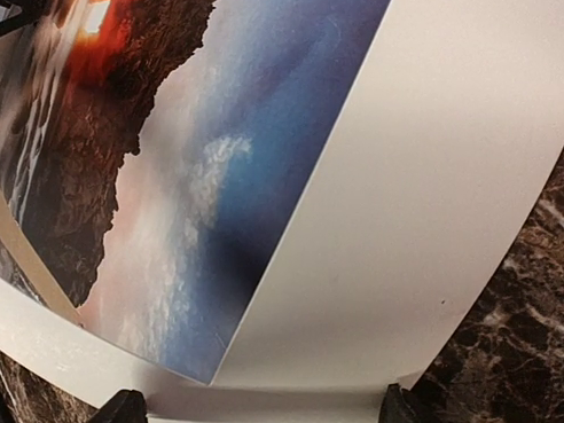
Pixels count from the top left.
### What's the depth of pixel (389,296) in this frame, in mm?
98 mm

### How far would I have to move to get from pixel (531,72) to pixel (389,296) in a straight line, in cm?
6.7 cm

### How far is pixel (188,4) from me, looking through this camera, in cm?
14.1 cm

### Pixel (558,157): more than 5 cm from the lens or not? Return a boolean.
True

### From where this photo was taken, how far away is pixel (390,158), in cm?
9.7 cm

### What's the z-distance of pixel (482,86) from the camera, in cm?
8.5 cm

